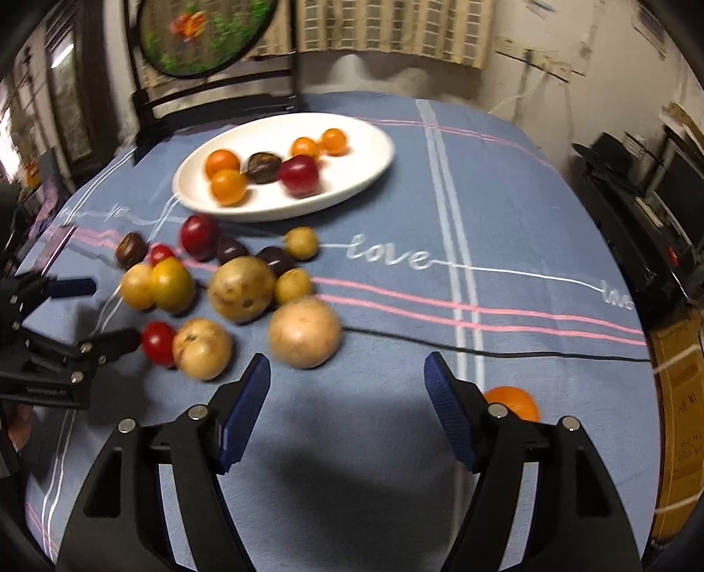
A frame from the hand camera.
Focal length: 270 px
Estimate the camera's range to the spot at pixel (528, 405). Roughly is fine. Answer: 4 inches.
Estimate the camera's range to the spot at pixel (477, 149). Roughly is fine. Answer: 13 inches.
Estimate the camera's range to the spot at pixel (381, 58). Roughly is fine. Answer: 29 inches.
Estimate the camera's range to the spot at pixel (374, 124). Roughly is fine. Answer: 15 inches.
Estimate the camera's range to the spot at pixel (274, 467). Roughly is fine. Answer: 5 inches.
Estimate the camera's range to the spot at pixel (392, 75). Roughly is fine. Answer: 31 inches.
